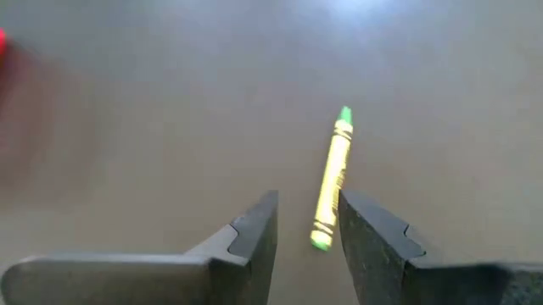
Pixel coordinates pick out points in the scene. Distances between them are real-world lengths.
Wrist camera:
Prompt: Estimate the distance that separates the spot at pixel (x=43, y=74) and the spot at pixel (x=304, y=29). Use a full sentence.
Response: The spot at pixel (x=43, y=74) and the spot at pixel (x=304, y=29) are 216mm apart.

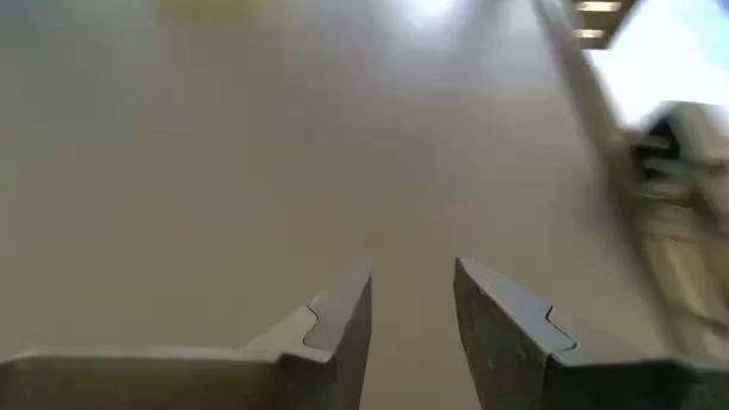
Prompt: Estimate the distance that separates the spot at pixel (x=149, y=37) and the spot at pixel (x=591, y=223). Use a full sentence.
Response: The spot at pixel (x=149, y=37) and the spot at pixel (x=591, y=223) are 376mm apart.

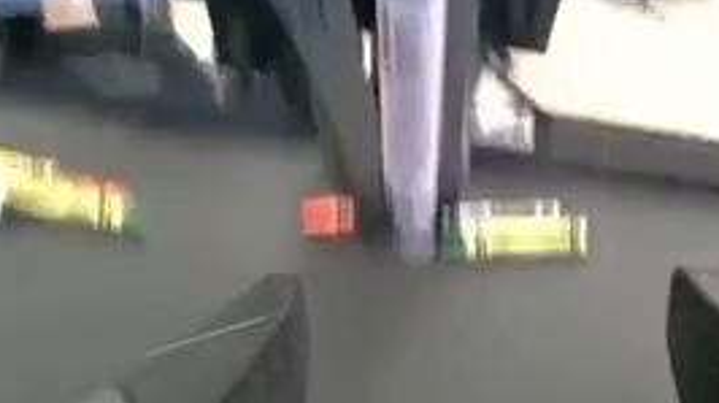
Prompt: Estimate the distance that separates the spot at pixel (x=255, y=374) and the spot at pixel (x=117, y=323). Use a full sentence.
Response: The spot at pixel (x=255, y=374) and the spot at pixel (x=117, y=323) are 334mm apart.

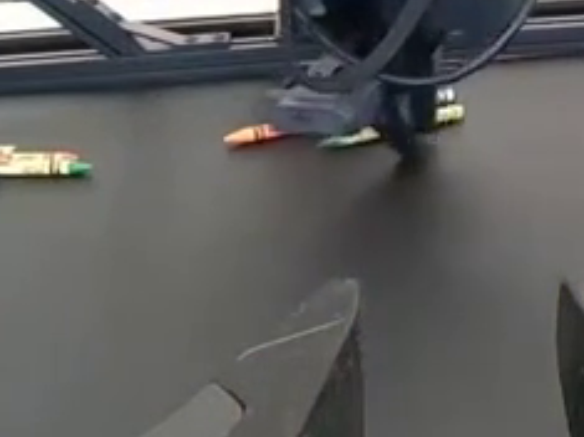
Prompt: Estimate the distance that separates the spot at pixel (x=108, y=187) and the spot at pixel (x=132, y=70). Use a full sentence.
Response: The spot at pixel (x=108, y=187) and the spot at pixel (x=132, y=70) are 136mm apart.

